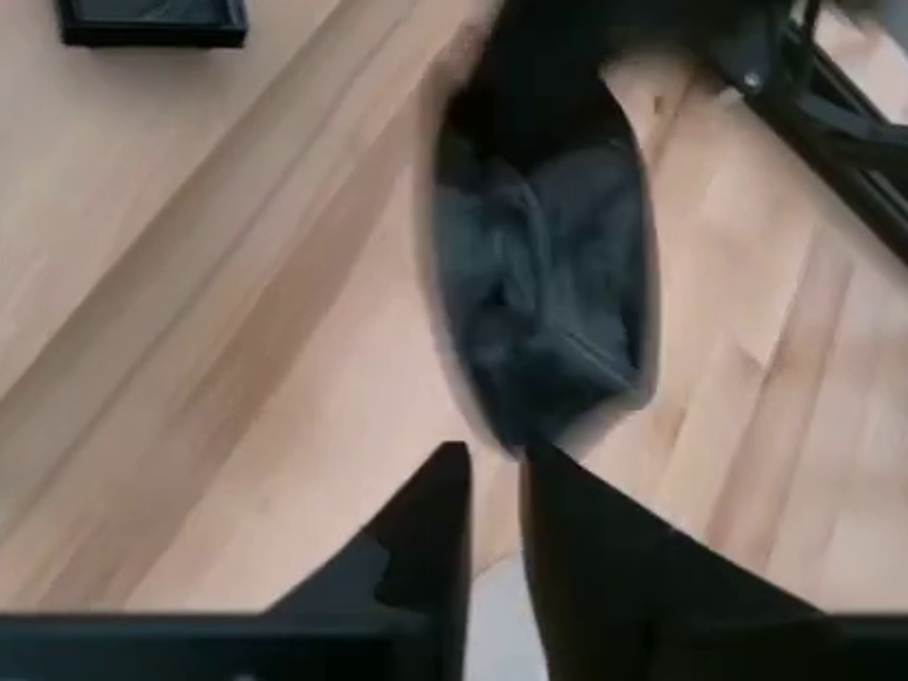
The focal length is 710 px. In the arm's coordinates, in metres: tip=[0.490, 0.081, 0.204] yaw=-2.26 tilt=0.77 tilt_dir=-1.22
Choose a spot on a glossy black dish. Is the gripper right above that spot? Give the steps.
Glossy black dish: pixel (156, 1)
Going straight down, the gripper lands at: (241, 536)
Error right in the picture: about -0.058 m
Error up in the picture: about 0.184 m
Picture right, in the arm's axes = (cos(yaw), sin(yaw)) = (cos(-2.26), sin(-2.26)) = (-0.636, -0.772)
Picture up, in the arm's axes = (-sin(yaw), cos(yaw)) = (0.772, -0.636)
Move = error right * picture right + error up * picture up = -0.058 * (-0.636, -0.772) + 0.184 * (0.772, -0.636) = (0.179, -0.072) m
Goal = tip + move = (0.490, 0.081) + (0.179, -0.072) = (0.669, 0.009) m
Distance to move = sqrt(0.179^2 + (-0.072)^2) = 0.193 m
Lined up (within 0.02 m)? 0.193 >= 0.02, so no
